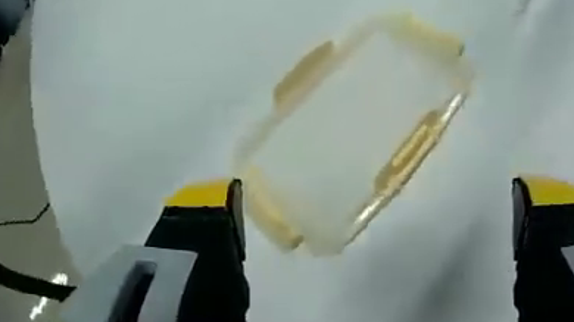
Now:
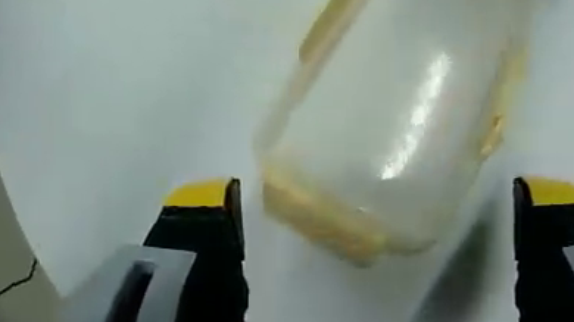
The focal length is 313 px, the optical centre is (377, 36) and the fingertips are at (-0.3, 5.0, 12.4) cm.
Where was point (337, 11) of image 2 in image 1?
[306, 71]
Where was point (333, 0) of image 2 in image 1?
[301, 63]
